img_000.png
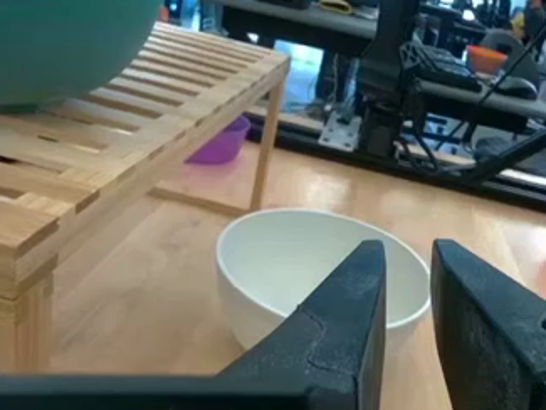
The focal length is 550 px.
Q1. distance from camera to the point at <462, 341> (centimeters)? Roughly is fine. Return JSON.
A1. {"result_cm": 8}

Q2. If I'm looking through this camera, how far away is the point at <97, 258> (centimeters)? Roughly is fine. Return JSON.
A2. {"result_cm": 46}

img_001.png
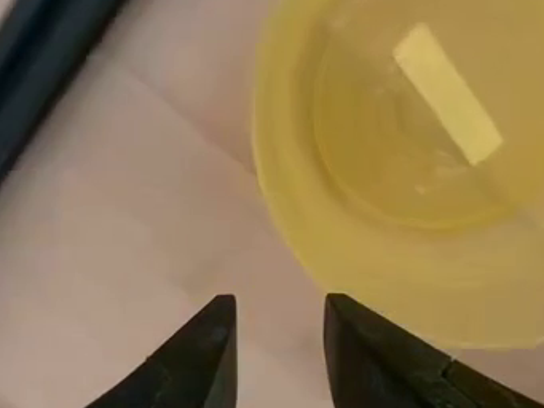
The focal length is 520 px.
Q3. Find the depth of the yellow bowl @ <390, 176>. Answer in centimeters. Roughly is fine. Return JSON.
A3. {"result_cm": 17}

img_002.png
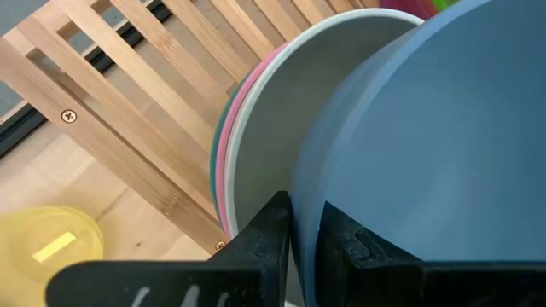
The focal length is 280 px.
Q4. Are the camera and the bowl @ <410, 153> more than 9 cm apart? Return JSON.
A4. {"result": true}

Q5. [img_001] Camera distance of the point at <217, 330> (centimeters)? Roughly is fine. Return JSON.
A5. {"result_cm": 8}

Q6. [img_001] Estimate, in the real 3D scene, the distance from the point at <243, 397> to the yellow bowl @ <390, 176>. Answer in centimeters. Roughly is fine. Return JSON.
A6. {"result_cm": 10}

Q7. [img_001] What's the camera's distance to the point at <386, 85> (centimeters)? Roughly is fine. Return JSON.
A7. {"result_cm": 16}

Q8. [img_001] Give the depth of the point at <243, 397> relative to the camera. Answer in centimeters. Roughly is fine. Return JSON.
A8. {"result_cm": 19}

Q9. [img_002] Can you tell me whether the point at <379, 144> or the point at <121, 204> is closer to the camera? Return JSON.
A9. {"result": "point at <379, 144>"}

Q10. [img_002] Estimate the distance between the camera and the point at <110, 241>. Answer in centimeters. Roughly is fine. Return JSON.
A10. {"result_cm": 34}

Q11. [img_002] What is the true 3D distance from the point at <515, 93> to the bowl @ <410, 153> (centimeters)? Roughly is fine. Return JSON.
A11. {"result_cm": 5}

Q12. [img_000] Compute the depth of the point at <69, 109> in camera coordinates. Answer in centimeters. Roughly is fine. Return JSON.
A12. {"result_cm": 26}

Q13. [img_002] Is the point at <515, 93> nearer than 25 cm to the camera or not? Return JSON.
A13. {"result": true}

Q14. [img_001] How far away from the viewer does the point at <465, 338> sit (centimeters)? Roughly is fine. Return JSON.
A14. {"result_cm": 18}

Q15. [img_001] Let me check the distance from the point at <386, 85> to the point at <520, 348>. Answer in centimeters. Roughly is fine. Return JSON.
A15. {"result_cm": 10}

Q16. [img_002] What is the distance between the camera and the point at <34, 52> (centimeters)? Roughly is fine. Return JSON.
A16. {"result_cm": 17}

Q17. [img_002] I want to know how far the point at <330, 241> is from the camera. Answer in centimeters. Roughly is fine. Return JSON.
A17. {"result_cm": 7}

